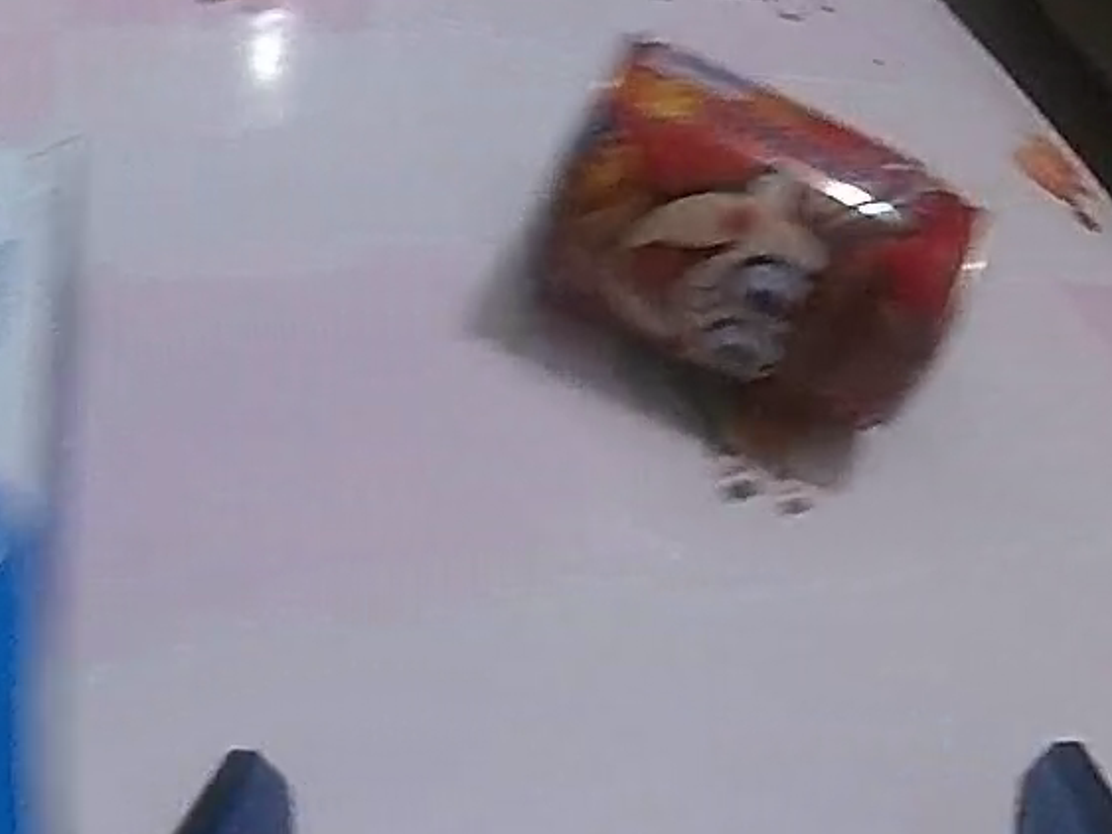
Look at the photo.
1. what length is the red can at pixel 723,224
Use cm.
About 8.9 centimetres, I think.
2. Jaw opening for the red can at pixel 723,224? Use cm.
I'd estimate 6.2 centimetres.
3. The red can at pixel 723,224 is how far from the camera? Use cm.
24.7 centimetres from the camera.
